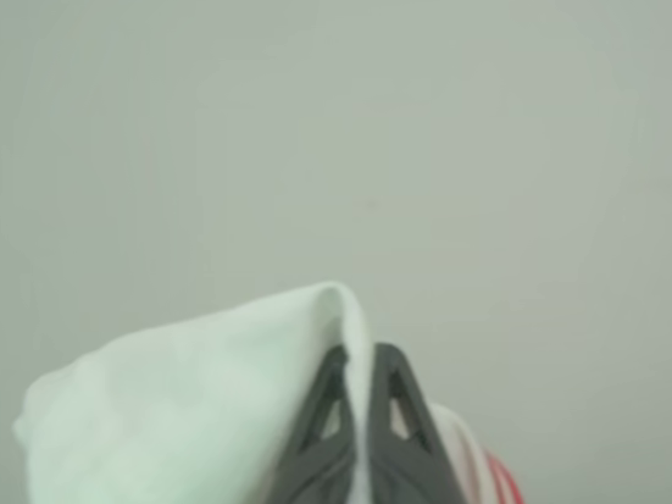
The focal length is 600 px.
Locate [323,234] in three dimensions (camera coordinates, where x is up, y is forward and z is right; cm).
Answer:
(1.4, 50.8, -1.1)

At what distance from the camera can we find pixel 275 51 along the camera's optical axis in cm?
49.6

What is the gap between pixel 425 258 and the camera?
0.486 meters

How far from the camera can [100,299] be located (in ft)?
1.880

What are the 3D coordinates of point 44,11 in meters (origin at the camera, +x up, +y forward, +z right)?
(0.211, 0.542, -0.257)

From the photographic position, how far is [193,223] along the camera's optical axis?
538 mm

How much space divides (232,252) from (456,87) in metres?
0.233

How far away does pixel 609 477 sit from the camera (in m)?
0.463

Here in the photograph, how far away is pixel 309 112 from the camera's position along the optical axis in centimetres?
49.6

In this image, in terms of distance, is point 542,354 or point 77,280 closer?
point 542,354

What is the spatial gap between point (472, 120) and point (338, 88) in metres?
0.109

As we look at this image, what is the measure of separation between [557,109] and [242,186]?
261 millimetres

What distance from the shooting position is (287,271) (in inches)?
20.48

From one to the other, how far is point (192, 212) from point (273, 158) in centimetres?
9.2

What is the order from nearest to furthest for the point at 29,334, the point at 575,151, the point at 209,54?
the point at 575,151 → the point at 209,54 → the point at 29,334

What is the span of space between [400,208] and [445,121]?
0.075 meters

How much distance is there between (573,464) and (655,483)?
0.064 metres

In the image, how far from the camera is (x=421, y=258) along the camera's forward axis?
48.6 cm

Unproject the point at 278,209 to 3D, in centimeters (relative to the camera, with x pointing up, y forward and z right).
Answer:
(3.6, 51.5, -5.0)

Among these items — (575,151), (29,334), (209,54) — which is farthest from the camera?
(29,334)

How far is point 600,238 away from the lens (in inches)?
17.56

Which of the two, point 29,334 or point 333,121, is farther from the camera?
point 29,334

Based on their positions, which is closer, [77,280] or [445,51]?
[445,51]
